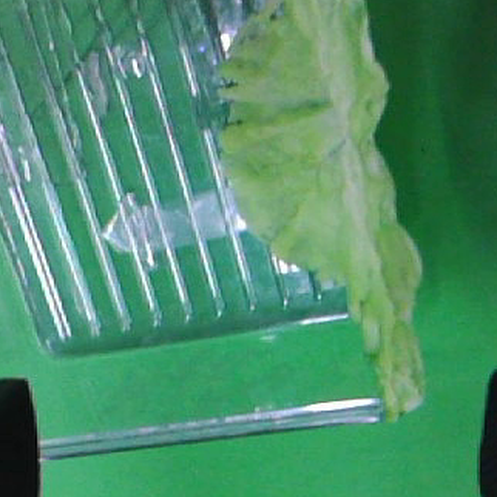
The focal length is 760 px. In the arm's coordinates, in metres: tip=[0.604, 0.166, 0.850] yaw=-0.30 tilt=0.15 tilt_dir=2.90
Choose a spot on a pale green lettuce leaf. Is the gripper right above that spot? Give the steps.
Pale green lettuce leaf: pixel (306, 169)
Where the gripper would land: (304, 203)
Error right in the picture ≈ 0.000 m
Error up in the picture ≈ 0.011 m
Picture right, in the arm's axes = (cos(yaw), sin(yaw)) = (cos(-0.30), sin(-0.30)) = (0.955, -0.296)
Picture up, in the arm's axes = (-sin(yaw), cos(yaw)) = (0.296, 0.955)
Move = error right * picture right + error up * picture up = 0.000 * (0.955, -0.296) + 0.011 * (0.296, 0.955) = (0.003, 0.011) m
Goal = tip + move = (0.604, 0.166) + (0.003, 0.011) = (0.607, 0.177) m
Length of the move = sqrt(0.003^2 + 0.011^2) = 0.011 m
Lined up (within 0.02 m)? 0.011 < 0.02, so yes
